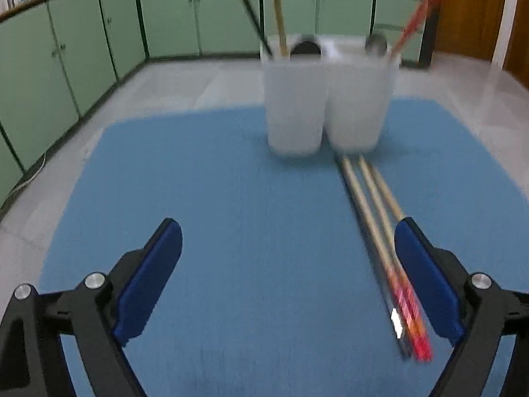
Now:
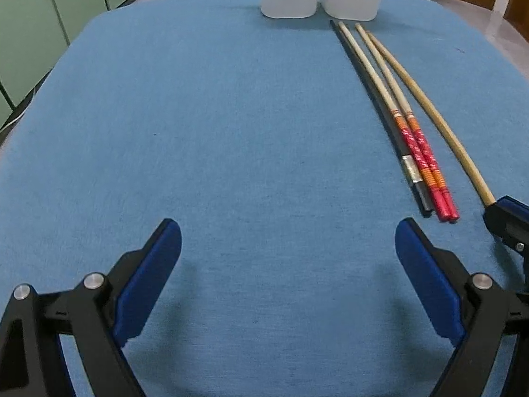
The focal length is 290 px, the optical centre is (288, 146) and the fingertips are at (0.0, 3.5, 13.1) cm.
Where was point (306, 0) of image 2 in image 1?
[312, 137]
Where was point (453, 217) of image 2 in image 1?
[428, 356]
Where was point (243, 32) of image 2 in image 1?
[253, 174]
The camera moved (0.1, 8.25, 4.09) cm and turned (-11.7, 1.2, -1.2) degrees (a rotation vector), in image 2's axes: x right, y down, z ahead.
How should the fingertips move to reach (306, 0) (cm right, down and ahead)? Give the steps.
Same point in image 1: (312, 137)
Lens distortion: too large to triangulate
Depth by eye ≈ 29.1 cm
Right of the camera ≈ 2.0 cm
Down from the camera ≈ -16.1 cm
Offset = (right, down, depth) - fingertips = (2.0, -16.1, 29.1) - (0.0, 3.5, 13.1) = (2.0, -19.6, 16.0) cm
Between the fingers? no
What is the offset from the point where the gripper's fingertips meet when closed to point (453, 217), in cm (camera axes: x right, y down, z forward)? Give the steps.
Same point in image 1: (428, 356)
Lens distortion: too large to triangulate
Depth by eye ≈ 14.4 cm
Right of the camera ≈ 9.6 cm
Down from the camera ≈ 4.1 cm
Offset = (right, down, depth) - fingertips = (9.6, 4.1, 14.4) - (0.0, 3.5, 13.1) = (9.6, 0.6, 1.3) cm
Between the fingers? no
